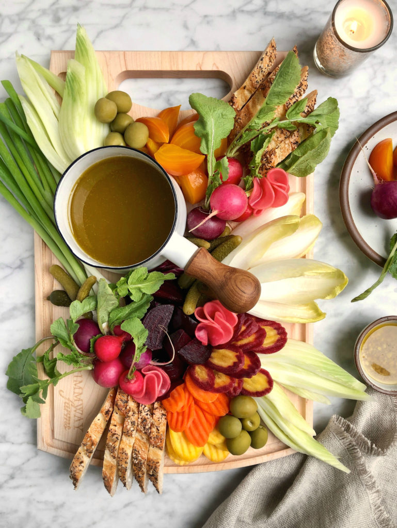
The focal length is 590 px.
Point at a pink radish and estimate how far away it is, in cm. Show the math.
Pixel: (228, 201)
Opposite edges: (211, 208), (246, 195)
Size in pixels = √((246 - 211)² + (208 - 195)²) = 37 px
Real size ≈ 3.6 cm
Depth = focal length · real size / size in pixels = 590 · 3.6 / 37 = 57.4 cm
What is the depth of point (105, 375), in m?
0.573
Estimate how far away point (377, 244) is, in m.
0.638
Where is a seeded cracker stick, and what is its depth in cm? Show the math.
Pixel: (92, 440)
Opposite edges: (73, 483), (115, 389)
Size in pixels = √((115 - 73)² + (483 - 389)²) = 103 px
Real size ≈ 10.3 cm
Depth = focal length · real size / size in pixels = 590 · 10.3 / 103 = 59.0 cm
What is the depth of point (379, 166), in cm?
62.7
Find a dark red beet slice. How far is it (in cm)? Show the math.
Pixel: (157, 325)
Opposite edges: (151, 349), (163, 304)
Size in pixels = √((163 - 151)² + (349 - 304)²) = 47 px
Real size ≈ 4.6 cm
Depth = focal length · real size / size in pixels = 590 · 4.6 / 47 = 57.7 cm
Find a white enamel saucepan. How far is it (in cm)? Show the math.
Pixel: (173, 246)
Opposite edges: (63, 175), (257, 300)
Size in pixels = √((257 - 63)² + (300 - 175)²) = 231 px
Real size ≈ 20.7 cm
Depth = focal length · real size / size in pixels = 590 · 20.7 / 231 = 52.9 cm
